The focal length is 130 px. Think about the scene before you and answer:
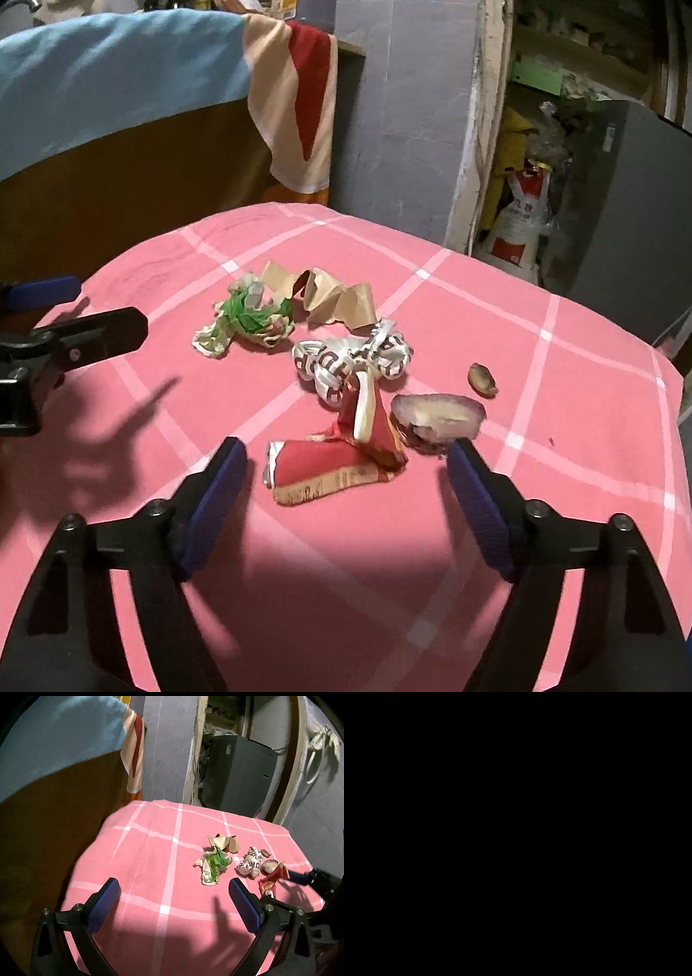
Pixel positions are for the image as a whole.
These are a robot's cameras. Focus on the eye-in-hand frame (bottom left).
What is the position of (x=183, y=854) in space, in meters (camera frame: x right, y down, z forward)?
(0.015, 0.019, 0.179)

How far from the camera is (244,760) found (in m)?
0.784

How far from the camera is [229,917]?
0.118 m

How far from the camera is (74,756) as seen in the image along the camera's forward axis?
95mm

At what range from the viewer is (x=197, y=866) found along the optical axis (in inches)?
6.68

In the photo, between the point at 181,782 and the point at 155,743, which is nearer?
the point at 155,743

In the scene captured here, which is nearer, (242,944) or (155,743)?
(242,944)

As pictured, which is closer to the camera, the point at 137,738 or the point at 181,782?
the point at 137,738

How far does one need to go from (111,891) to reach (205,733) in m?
1.833

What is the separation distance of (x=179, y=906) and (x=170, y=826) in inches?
5.11

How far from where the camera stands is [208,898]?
0.136 metres

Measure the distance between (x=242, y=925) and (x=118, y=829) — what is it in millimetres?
207

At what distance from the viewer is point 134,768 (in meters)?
0.379

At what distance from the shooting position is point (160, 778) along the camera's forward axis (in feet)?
1.888

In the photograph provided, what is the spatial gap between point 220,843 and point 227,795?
981mm

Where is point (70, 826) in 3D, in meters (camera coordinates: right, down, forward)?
(-0.128, -0.018, 0.128)

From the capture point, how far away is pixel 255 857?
176 mm
